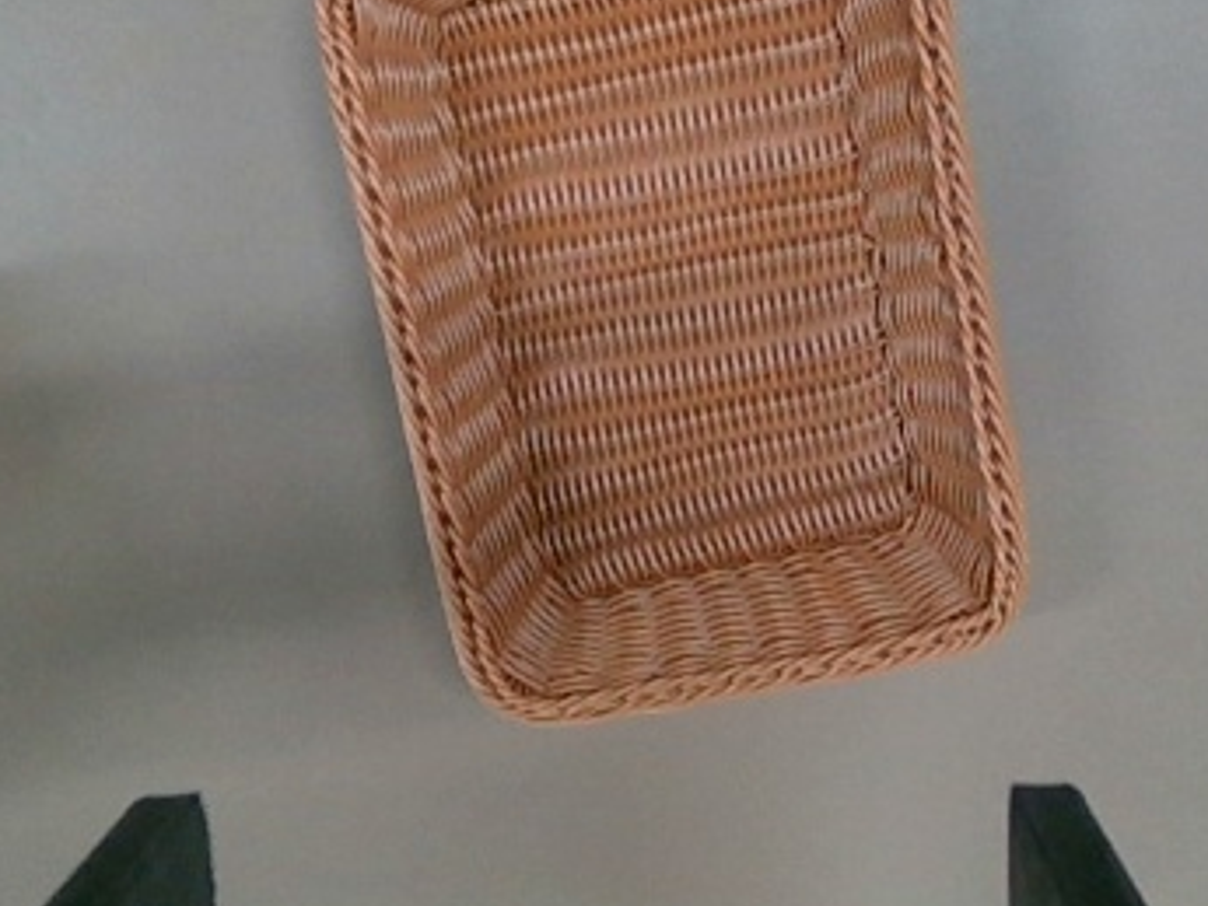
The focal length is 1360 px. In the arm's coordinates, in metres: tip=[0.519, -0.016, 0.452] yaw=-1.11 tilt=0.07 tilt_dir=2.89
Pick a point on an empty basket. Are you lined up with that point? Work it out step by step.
Empty basket: pixel (681, 320)
Spot straight below the gripper: (709, 288)
Gap right in the picture ≈ -0.013 m
Gap up in the picture ≈ -0.013 m
Picture right, in the arm's axes = (cos(yaw), sin(yaw)) = (cos(-1.11), sin(-1.11)) = (0.445, -0.896)
Picture up, in the arm's axes = (-sin(yaw), cos(yaw)) = (0.896, 0.445)
Move = gap right × picture right + gap up × picture up = -0.013 × (0.445, -0.896) + (-0.013) × (0.896, 0.445) = (-0.017, 0.006) m
New position = tip + move = (0.519, -0.016) + (-0.017, 0.006) = (0.502, -0.010) m
Length of the move = √((-0.017)² + 0.006²) = 0.018 m
Lined up (within 0.02 m)? 0.018 < 0.02, so yes
